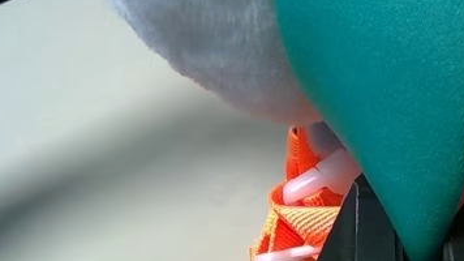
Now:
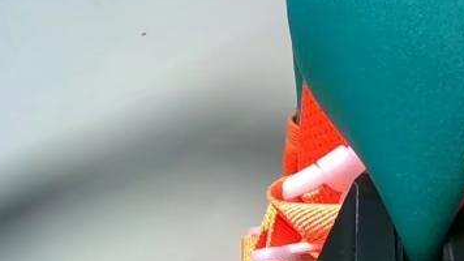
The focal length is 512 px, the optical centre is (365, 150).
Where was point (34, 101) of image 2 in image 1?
[37, 110]
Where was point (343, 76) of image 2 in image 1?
[337, 80]
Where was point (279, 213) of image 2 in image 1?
[280, 217]
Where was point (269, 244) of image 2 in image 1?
[271, 249]
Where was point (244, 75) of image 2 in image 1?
hidden
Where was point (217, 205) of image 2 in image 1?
[220, 209]
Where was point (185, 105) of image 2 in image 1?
[187, 109]
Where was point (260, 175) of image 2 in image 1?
[262, 178]
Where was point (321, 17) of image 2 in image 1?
[313, 22]
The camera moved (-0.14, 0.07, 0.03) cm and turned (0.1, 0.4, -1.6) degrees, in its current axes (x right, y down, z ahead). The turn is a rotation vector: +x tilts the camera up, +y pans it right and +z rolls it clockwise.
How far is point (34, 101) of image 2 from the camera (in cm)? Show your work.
In image 1: (37, 110)
Lens distortion: small
Corrected for the turn = (37, 110) rotated by (-0.1, -0.4, 1.6) degrees = (33, 101)
Parallax in x = 33 − 34 = -1 px, too small to triangulate
Depth ≈ 48.0 cm
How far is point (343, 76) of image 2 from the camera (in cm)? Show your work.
In image 1: (337, 80)
Lens distortion: small
Corrected for the turn = (337, 80) rotated by (-0.1, -0.4, 1.6) degrees = (335, 80)
Parallax in x = 335 − 343 = -8 px, too small to triangulate
Depth ≈ 8.7 cm
